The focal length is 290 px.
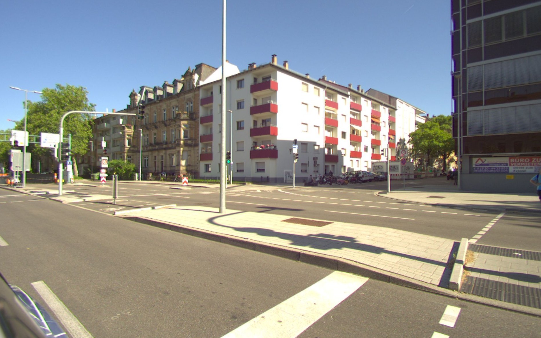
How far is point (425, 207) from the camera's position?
13.8m

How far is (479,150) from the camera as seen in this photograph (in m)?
21.7

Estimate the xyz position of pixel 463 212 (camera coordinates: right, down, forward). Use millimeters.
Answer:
(7728, 1700, 11694)

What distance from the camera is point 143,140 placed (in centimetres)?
5576

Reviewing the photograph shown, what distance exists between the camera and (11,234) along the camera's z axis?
7.13 meters

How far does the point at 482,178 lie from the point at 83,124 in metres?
71.5

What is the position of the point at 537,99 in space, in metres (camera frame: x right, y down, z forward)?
(17.98, -4.57, 19.74)

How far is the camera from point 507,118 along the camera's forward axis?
20.5 metres

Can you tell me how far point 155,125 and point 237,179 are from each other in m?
23.6

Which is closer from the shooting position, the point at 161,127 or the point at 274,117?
the point at 274,117

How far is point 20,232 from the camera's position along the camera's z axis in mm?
7337

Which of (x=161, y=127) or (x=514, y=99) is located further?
(x=161, y=127)

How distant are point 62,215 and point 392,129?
2534 inches

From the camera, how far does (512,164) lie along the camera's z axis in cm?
2118

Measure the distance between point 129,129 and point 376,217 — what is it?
59.2 m

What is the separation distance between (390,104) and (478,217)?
59589 mm

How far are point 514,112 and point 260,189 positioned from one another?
20086 millimetres

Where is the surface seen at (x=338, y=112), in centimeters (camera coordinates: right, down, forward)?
(1091, -886, 4641)

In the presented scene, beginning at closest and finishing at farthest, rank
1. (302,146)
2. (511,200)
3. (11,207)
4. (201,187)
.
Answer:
(11,207)
(511,200)
(201,187)
(302,146)

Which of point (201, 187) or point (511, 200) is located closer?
point (511, 200)

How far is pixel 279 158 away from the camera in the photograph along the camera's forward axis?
36000 millimetres

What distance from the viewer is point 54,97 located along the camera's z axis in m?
59.8

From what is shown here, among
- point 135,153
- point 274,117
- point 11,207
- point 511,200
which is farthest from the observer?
point 135,153
